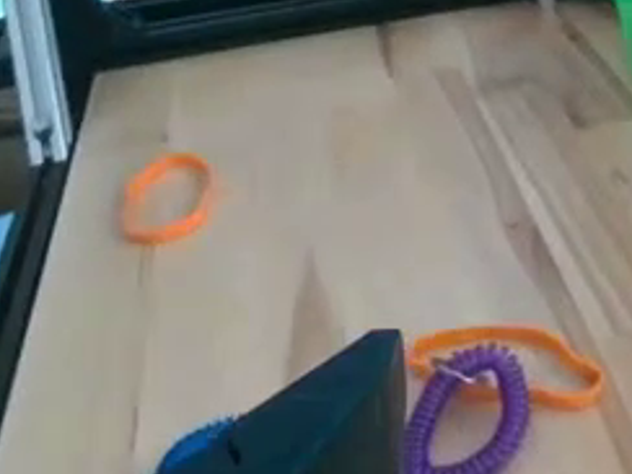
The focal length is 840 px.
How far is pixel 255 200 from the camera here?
0.444 m

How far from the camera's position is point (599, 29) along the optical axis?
1.729ft

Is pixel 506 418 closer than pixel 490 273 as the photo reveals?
Yes

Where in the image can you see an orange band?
[568,400]

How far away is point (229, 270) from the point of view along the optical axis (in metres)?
0.402

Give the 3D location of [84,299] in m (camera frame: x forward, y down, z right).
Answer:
(0.408, 0.027, -0.099)

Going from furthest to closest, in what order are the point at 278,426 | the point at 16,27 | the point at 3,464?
the point at 16,27 → the point at 3,464 → the point at 278,426

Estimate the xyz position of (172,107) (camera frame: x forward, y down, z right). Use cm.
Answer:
(54.1, -7.9, -8.3)

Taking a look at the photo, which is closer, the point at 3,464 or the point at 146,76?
the point at 3,464

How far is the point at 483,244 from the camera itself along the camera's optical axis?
1.245 ft

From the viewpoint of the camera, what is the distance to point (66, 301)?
0.409 m

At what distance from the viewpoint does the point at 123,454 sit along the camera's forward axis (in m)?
0.329

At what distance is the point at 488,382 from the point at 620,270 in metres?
0.087

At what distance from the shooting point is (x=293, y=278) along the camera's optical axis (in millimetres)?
389

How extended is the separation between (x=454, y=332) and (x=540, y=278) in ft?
0.158

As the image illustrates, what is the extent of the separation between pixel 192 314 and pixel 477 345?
0.132m

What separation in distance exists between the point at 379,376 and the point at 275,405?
0.46 inches

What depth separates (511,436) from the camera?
0.281 meters
